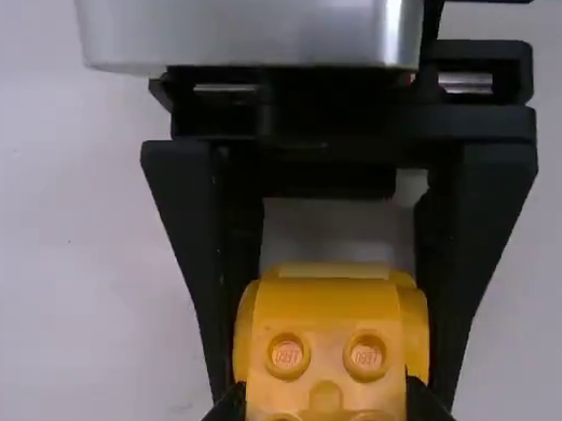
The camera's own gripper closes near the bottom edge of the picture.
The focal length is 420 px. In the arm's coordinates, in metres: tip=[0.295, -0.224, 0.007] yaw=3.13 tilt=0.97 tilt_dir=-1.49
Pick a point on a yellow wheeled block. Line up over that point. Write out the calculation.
Yellow wheeled block: pixel (330, 336)
Where the gripper would land: (326, 402)
Gap right in the picture ~ 0.003 m
Gap up in the picture ~ 0.010 m
Picture right, in the arm's axes = (cos(yaw), sin(yaw)) = (cos(3.13), sin(3.13)) = (-1.000, 0.012)
Picture up, in the arm's axes = (-sin(yaw), cos(yaw)) = (-0.012, -1.000)
Move = gap right * picture right + gap up * picture up = 0.003 * (-1.000, 0.012) + 0.010 * (-0.012, -1.000) = (-0.003, -0.010) m
New position = tip + move = (0.295, -0.224) + (-0.003, -0.010) = (0.292, -0.234) m
Length of the move = sqrt((-0.003)**2 + (-0.010)**2) = 0.010 m
Lined up before moving (within 0.02 m)? 0.010 < 0.02, so yes
